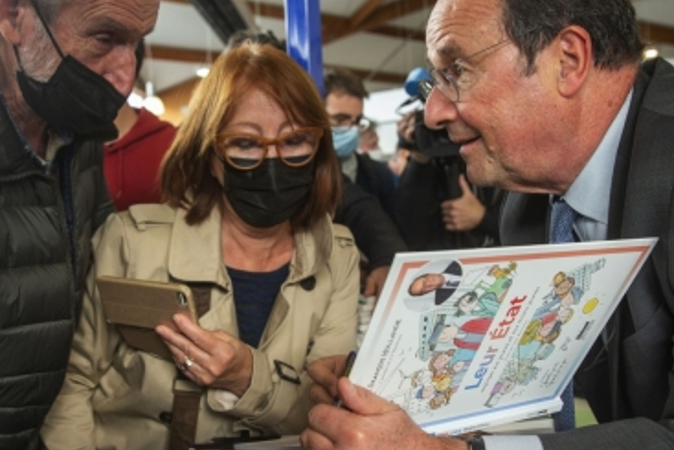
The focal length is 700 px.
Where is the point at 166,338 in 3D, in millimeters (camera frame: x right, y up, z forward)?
(-343, -229, 1372)

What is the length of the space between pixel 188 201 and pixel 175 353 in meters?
0.47

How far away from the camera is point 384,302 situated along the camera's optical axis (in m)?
0.87

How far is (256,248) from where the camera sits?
1747mm

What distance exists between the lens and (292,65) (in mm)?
1726

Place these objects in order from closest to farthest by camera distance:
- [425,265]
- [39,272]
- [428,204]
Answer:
[425,265] < [39,272] < [428,204]

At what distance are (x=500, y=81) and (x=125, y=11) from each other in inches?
28.2

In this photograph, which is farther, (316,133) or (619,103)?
(316,133)

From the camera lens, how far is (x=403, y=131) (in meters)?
2.99

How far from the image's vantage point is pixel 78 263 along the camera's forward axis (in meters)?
1.46

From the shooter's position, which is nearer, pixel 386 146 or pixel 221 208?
pixel 221 208

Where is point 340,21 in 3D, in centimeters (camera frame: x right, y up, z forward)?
(5, 380, 1329)

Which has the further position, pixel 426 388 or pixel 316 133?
pixel 316 133

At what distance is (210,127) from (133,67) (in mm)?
291

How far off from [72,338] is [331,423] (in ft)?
2.41

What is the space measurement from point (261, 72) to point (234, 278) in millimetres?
498

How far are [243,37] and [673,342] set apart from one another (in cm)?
188

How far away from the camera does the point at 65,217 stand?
4.61 ft

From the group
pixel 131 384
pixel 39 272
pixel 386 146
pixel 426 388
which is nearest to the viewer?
pixel 426 388

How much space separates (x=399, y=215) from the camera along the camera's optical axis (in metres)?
2.93

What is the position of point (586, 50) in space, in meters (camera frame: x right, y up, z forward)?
(0.44, 0.31, 1.30)

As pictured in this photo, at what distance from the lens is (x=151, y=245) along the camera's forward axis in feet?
5.28

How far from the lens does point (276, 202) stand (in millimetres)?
1660
